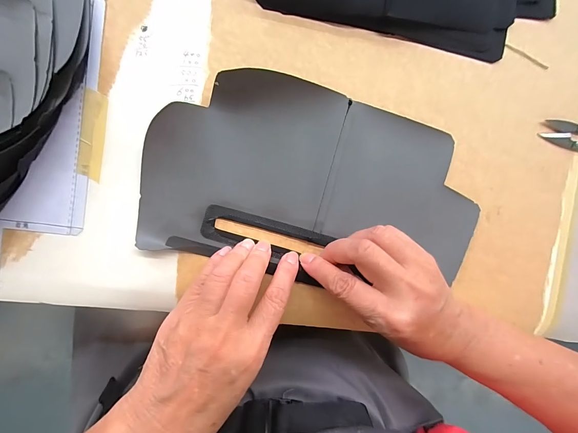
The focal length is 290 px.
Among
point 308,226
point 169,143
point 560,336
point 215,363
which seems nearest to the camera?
point 215,363

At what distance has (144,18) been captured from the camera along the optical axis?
229mm

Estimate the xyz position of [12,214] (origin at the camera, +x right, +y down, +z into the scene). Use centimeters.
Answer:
(-20.9, -0.2, 21.9)

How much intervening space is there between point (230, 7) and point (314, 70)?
84mm

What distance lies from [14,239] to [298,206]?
227 mm

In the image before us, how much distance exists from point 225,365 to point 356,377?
0.15 meters

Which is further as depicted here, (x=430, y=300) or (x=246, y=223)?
(x=246, y=223)

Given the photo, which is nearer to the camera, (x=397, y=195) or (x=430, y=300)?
(x=430, y=300)

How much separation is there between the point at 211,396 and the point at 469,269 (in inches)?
9.82

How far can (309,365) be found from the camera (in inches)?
10.52

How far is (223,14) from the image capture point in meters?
0.23

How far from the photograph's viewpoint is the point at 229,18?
0.24 metres

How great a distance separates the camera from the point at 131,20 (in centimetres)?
22.8

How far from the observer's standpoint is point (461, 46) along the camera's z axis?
0.26m

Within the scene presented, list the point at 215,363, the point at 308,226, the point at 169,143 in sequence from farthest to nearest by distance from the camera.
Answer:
the point at 308,226, the point at 169,143, the point at 215,363

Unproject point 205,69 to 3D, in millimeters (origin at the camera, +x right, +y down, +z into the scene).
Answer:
(-68, -121, 237)

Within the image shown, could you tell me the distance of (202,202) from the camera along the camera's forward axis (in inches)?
9.55

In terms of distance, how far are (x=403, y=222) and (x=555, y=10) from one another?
0.801 ft

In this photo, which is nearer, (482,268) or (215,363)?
(215,363)

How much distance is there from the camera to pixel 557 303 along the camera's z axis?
0.29 metres

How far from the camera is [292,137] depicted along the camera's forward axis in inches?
9.70

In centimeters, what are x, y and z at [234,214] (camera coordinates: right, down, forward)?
(-4.7, -0.2, 24.7)

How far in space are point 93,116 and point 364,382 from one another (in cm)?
33.2
